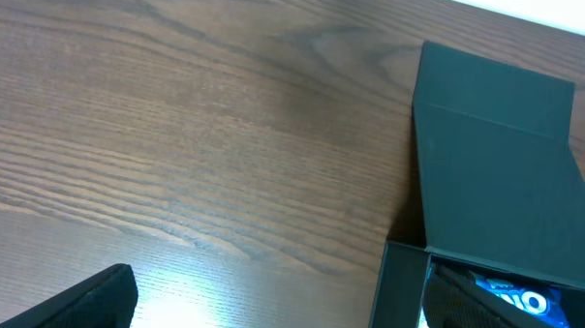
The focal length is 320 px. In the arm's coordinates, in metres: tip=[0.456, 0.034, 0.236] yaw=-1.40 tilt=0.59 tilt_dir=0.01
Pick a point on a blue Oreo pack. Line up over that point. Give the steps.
Blue Oreo pack: pixel (537, 300)
Spot straight below the gripper: (252, 230)
Error right in the picture ≈ 0.284 m
Error up in the picture ≈ -0.065 m
Picture right, in the arm's axes = (cos(yaw), sin(yaw)) = (cos(-1.40), sin(-1.40)) = (0.170, -0.985)
Picture up, in the arm's axes = (-sin(yaw), cos(yaw)) = (0.985, 0.170)
Move = error right × picture right + error up × picture up = 0.284 × (0.170, -0.985) + (-0.065) × (0.985, 0.170) = (-0.016, -0.291) m
New position = tip + move = (0.456, 0.034) + (-0.016, -0.291) = (0.440, -0.257) m
Length of the move = √((-0.016)² + (-0.291)²) = 0.291 m
Already lined up (within 0.02 m)? 0.291 ≥ 0.02, so no
